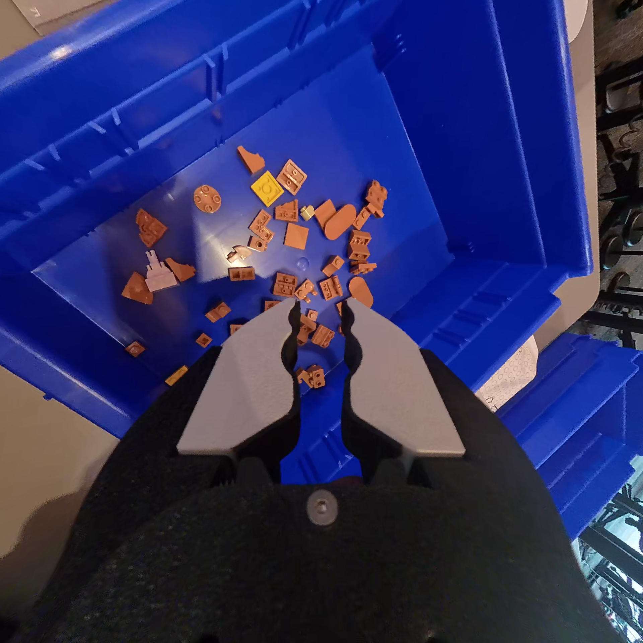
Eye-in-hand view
The distance of the big blue bin at pixel (x=452, y=146) from point (x=625, y=586) is about 577.0 centimeters.
The distance from the camera to the big blue bin at pixel (x=452, y=146) comes out to 19.5 centimeters.
Of point (x=377, y=16) and point (x=73, y=492), the shallower in depth is point (x=377, y=16).
Of point (x=341, y=115) and point (x=142, y=80), the more remote from the camera is point (x=341, y=115).
Point (x=625, y=586) sits deeper in the scene than point (x=11, y=576), by 307.3 centimeters.
The camera depth at point (x=275, y=241) is 19.6 centimeters.
A straight line from point (x=73, y=492) to point (x=341, y=115) would be 32.6 centimeters long.
